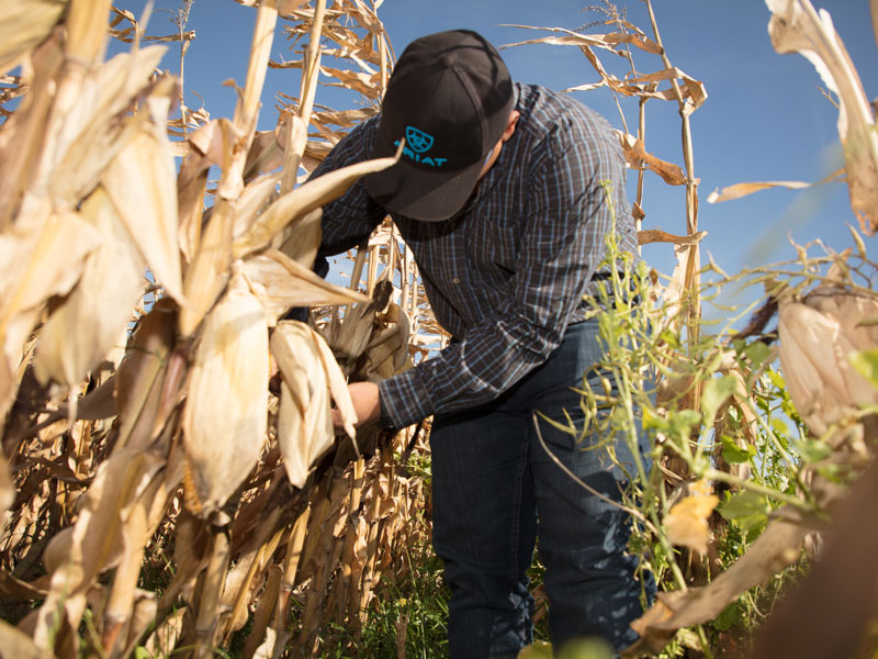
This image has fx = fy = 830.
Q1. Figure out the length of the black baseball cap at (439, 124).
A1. 10.8 inches

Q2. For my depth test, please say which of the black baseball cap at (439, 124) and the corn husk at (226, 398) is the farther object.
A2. the black baseball cap

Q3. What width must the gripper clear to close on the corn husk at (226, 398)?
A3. 3.0 inches

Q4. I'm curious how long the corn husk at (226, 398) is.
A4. 9.4 inches

